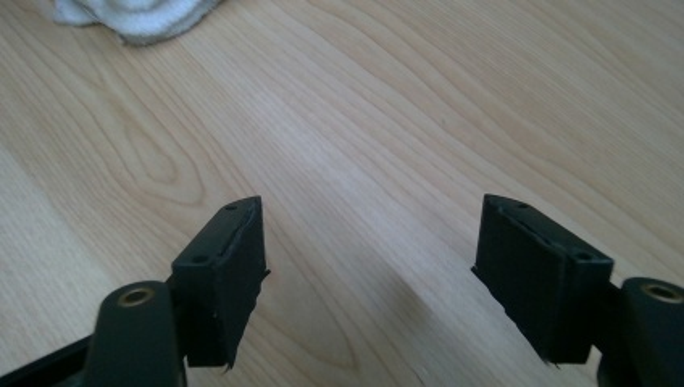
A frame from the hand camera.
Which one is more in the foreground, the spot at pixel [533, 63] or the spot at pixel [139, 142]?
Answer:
the spot at pixel [139, 142]
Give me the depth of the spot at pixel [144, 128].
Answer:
13.6 centimeters
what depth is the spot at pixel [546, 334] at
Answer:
7.0 centimeters
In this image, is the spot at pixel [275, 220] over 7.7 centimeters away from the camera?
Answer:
yes
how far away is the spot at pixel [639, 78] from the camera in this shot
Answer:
19.9 centimeters
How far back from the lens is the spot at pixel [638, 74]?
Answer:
20.1 centimeters
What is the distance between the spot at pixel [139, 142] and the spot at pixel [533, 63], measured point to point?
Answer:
19.8 centimeters
